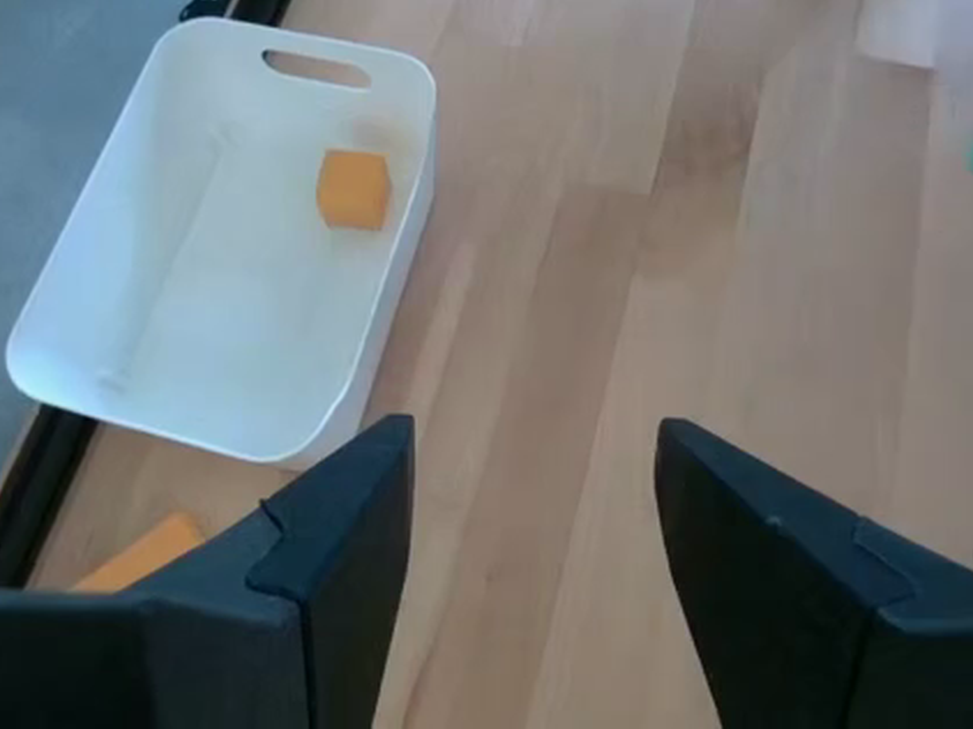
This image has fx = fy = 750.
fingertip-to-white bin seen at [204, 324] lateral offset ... 153 millimetres to the left.
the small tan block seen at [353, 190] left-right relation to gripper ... Left.
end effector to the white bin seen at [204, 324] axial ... 277 millimetres.
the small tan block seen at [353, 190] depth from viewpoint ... 391 millimetres.
